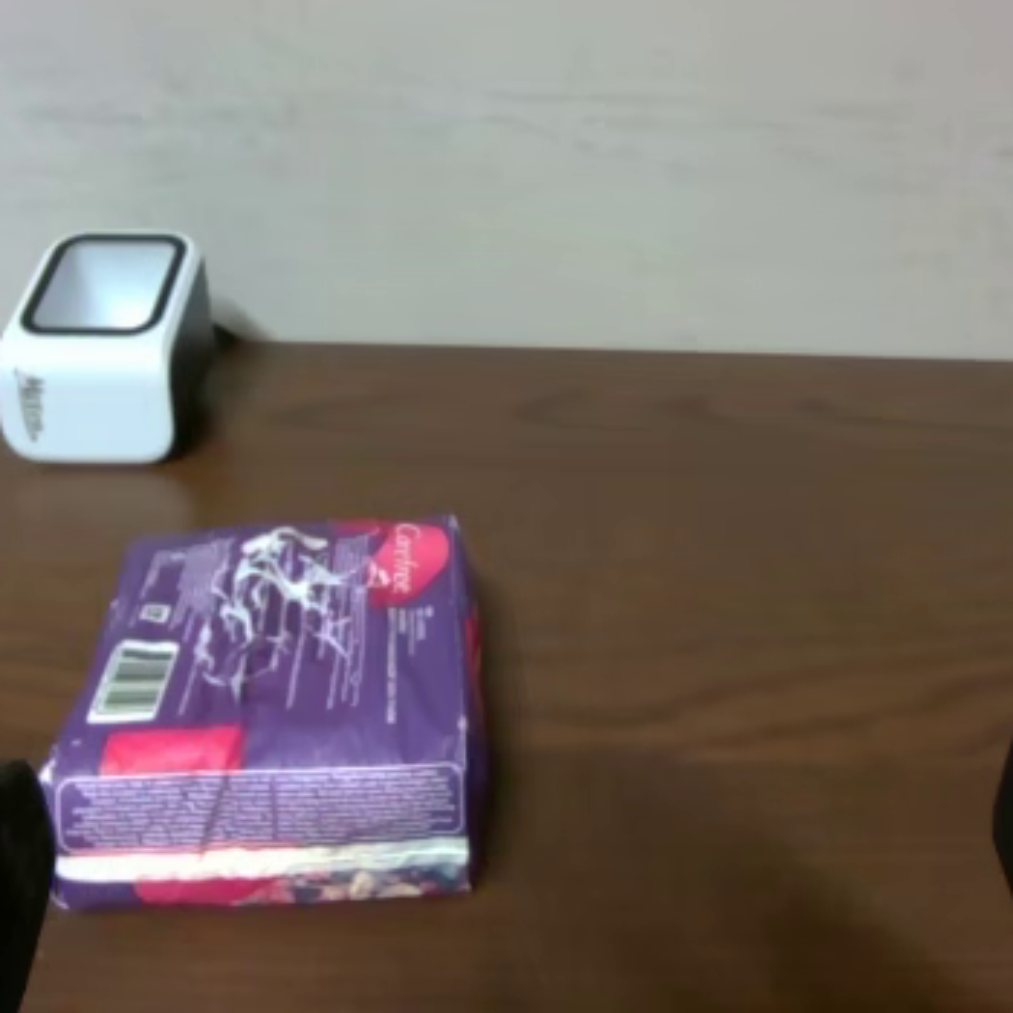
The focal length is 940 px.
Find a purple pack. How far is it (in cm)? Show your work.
Location: (264, 771)
Edges: (65, 725), (478, 704)
Apparent size = √((478 - 65)² + (725 - 704)²) = 414 px
Actual size ≈ 11.2 cm
Distance from the camera = focal length · actual size / apparent size = 940 · 11.2 / 414 = 25.4 cm
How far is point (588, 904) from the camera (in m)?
0.27
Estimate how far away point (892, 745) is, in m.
0.32
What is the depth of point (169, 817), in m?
0.24
